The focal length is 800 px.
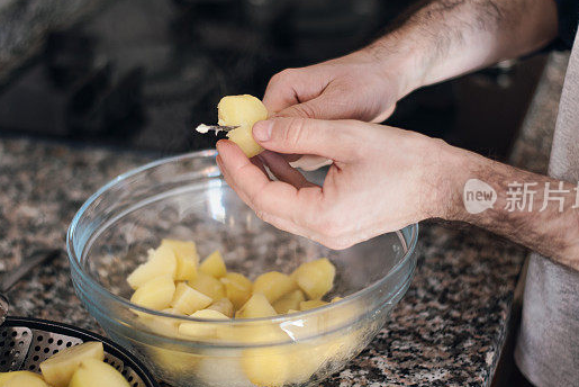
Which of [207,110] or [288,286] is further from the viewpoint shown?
[207,110]

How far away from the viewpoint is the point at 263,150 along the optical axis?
0.88m

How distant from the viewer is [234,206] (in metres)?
1.09

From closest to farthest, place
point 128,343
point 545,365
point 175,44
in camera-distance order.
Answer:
1. point 128,343
2. point 545,365
3. point 175,44

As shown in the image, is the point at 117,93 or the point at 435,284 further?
the point at 117,93

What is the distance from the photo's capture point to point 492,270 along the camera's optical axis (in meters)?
1.08

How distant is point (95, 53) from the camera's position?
1.52 metres

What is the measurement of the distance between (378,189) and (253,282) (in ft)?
0.90

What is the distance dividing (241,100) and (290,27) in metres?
0.83

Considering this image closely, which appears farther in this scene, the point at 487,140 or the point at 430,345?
the point at 487,140

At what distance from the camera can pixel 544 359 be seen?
104cm

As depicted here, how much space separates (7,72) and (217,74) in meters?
0.40

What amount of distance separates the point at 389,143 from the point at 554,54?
1024mm

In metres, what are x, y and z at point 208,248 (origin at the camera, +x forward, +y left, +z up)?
(1.09, 0.11, -0.07)

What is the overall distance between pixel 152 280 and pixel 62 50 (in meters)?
0.76

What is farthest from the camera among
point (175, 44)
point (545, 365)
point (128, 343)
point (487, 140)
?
point (175, 44)

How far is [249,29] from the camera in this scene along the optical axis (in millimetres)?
1670

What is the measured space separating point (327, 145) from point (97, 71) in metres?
0.76

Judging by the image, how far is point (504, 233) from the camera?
82cm

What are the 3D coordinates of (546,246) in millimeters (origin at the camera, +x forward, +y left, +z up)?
(804, -257, -53)

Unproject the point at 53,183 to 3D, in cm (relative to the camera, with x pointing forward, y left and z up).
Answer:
(123, 37, 1)

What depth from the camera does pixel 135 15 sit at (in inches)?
68.0

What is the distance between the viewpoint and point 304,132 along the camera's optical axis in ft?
2.52
